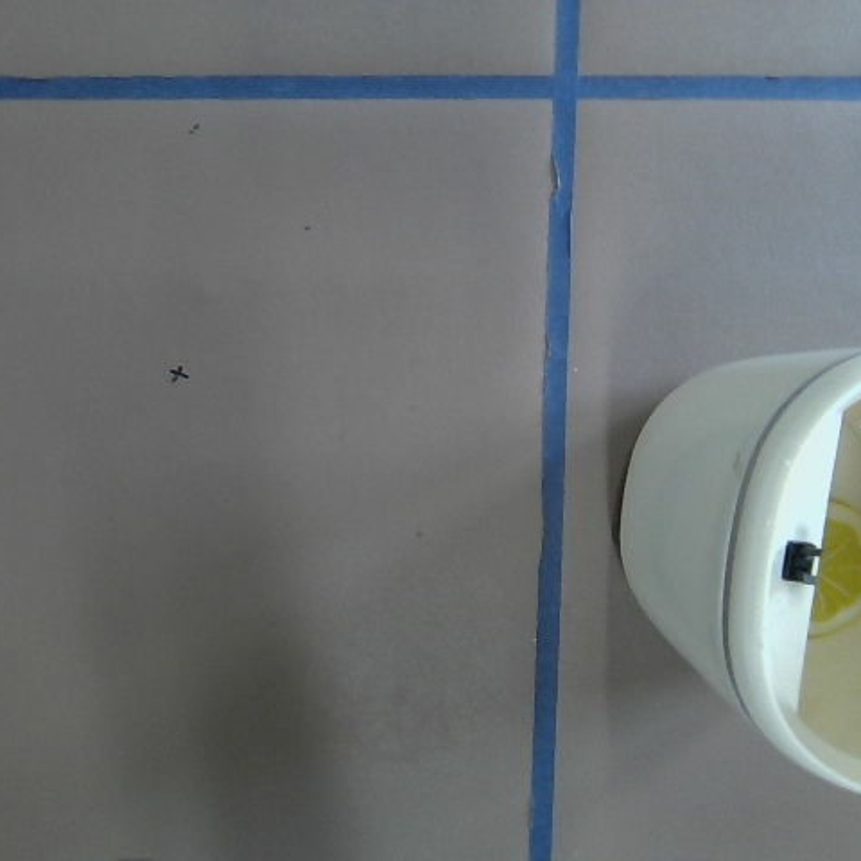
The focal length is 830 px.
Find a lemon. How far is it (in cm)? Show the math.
Pixel: (849, 564)
Edges: (840, 627), (858, 514)
Size in the image = √((858 − 840)² + (627 − 514)²) = 114 px
Actual size ≈ 5.0 cm
Depth = focal length × actual size / size in the image = 830 × 5.0 / 114 = 36.4 cm
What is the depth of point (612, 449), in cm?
36.7
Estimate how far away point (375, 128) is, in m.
0.360
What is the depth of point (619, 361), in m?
0.364
